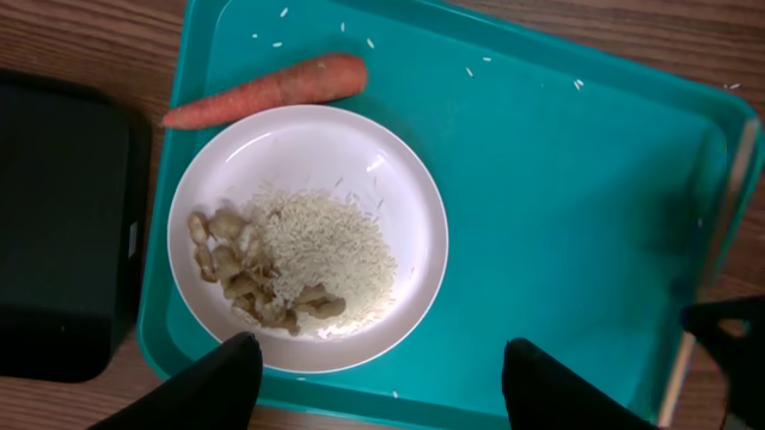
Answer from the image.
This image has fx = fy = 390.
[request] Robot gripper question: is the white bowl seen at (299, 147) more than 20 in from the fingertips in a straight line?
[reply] no
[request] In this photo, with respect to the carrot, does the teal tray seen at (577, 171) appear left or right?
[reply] right
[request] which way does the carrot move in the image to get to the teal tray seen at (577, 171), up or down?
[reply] down
